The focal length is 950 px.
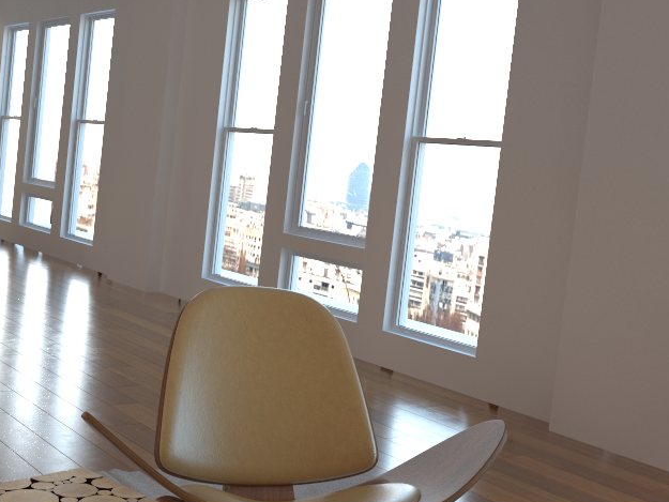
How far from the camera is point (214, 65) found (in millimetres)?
7084

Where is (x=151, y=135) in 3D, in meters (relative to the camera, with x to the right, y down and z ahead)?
(-1.45, -0.92, 7.55)

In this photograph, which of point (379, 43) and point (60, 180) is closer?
point (379, 43)

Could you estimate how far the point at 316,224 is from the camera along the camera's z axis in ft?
20.2

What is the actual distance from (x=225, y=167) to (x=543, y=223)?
309 cm

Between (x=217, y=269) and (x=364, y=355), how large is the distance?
1.86 metres

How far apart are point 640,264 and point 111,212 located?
17.7 feet

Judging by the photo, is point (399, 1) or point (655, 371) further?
point (399, 1)

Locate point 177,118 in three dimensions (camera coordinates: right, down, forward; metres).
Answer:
(-1.24, -1.05, 7.49)

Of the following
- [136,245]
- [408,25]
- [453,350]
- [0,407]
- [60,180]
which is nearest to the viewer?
[0,407]

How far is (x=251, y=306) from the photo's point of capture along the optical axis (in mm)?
2515

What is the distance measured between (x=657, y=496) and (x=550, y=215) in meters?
1.51

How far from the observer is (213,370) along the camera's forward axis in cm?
239

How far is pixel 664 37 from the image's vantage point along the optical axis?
13.1ft

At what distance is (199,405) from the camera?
7.63ft

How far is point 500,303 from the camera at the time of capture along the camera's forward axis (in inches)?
190

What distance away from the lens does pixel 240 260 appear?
22.5 feet

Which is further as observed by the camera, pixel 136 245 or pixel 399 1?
pixel 136 245

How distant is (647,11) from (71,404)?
2.96m

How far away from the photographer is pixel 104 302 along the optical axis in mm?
6771

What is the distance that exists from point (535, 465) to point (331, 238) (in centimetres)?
254

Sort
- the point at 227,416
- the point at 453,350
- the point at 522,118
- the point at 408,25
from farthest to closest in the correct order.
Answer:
the point at 408,25 > the point at 453,350 > the point at 522,118 > the point at 227,416

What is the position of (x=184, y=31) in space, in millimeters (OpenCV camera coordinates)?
(-1174, -1720, 7444)
